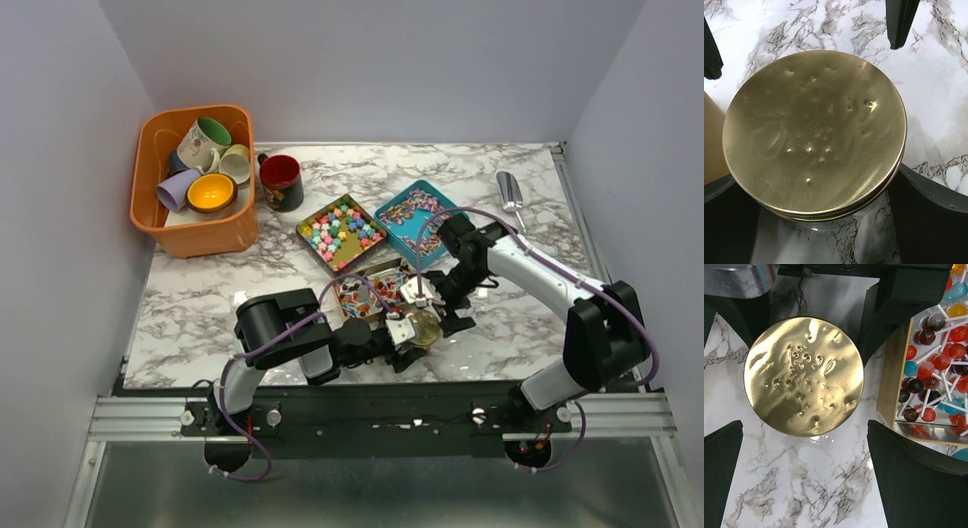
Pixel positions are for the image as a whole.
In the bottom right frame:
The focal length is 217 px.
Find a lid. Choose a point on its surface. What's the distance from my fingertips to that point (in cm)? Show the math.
Where the fingertips would meet: at (804, 425), depth ≈ 14.9 cm
Lid: at (803, 377), depth ≈ 14.4 cm
Forward = object depth - fingertip depth = 14.4 - 14.9 = -0.5 cm
Right of the fingertips ≈ 0.0 cm
Down from the fingertips ≈ -3.3 cm
Straight-line distance = √(forward² + right² + down²) = √((-0.5)² + 0.0² + (-3.3)²) = 3.3 cm
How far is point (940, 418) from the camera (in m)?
0.217
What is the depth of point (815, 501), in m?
0.249
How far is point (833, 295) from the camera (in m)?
0.194
